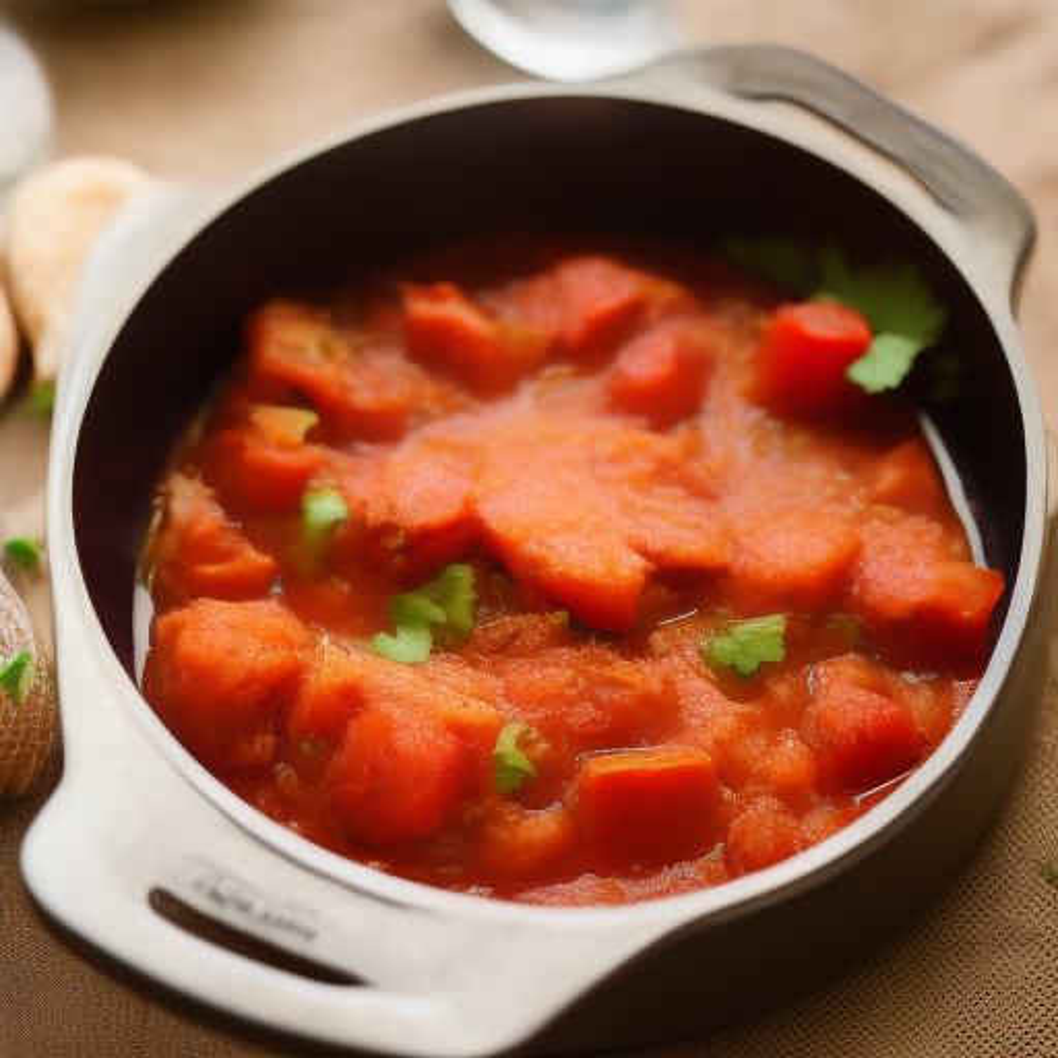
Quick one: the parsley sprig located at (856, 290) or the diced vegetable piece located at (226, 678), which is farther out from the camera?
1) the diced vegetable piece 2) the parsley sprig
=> 2
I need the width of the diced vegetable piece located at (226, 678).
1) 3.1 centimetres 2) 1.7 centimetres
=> 1
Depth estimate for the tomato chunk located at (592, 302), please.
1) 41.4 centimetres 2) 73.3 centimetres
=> 1
